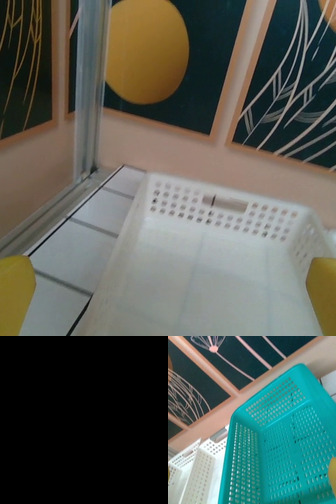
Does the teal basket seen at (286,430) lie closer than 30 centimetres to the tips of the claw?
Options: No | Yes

No

